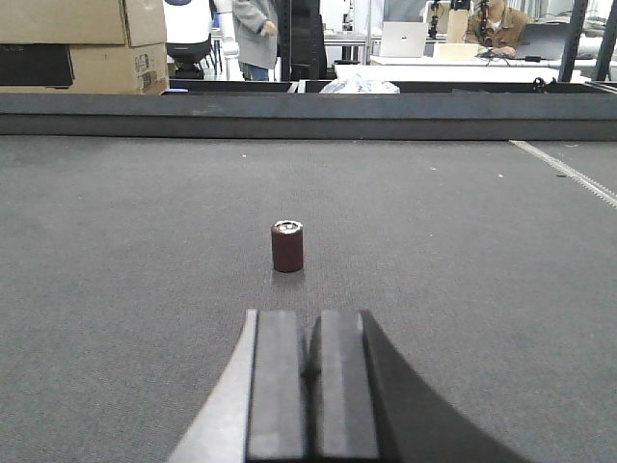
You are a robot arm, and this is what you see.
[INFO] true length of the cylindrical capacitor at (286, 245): 48 millimeters
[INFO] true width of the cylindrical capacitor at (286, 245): 28 millimeters
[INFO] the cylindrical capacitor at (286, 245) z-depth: 430 millimeters
